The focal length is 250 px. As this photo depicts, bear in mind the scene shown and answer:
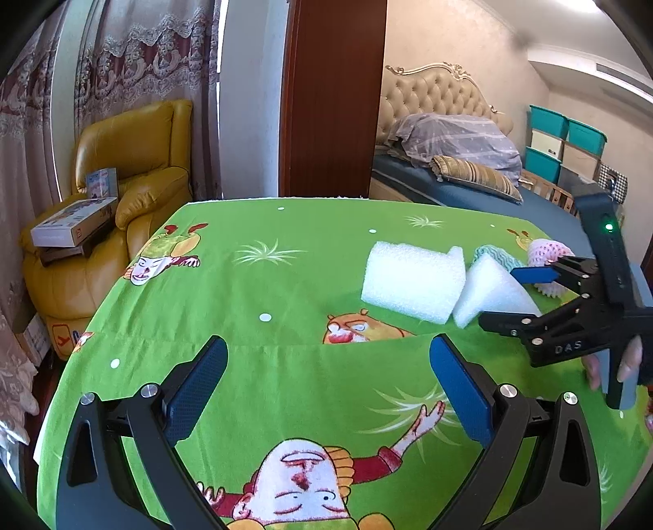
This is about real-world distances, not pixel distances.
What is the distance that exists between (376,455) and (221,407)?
0.338ft

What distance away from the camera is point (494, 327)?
168mm

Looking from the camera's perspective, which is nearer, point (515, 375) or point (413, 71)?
point (515, 375)

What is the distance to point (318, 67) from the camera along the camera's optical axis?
497mm

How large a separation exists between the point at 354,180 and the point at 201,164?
1.18 metres

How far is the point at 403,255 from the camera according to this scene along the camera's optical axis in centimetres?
19.5

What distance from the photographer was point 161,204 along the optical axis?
2.471 feet

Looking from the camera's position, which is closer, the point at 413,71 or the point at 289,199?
the point at 289,199

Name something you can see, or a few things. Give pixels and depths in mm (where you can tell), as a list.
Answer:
- yellow armchair (121,184): 931 mm
- foam (412,281): 195 mm
- green cloth (496,254)
- pink net (546,248)
- dark wooden panel (330,102): 565 mm
- bed (435,188): 1233 mm

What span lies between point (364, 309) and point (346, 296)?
0.02 metres

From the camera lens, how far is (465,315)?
0.20 metres

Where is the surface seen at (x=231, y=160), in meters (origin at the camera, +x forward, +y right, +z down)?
(1.268, -0.554, -0.621)

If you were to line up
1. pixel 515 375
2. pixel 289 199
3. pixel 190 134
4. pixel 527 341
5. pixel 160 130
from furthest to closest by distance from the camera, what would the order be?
pixel 190 134 → pixel 160 130 → pixel 289 199 → pixel 515 375 → pixel 527 341

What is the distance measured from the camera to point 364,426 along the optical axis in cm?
13.5

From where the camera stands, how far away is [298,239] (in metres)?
0.32

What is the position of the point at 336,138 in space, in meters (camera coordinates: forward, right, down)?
(0.633, 0.022, -0.363)

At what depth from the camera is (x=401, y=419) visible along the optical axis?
0.456 feet

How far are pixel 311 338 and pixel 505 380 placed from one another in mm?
169
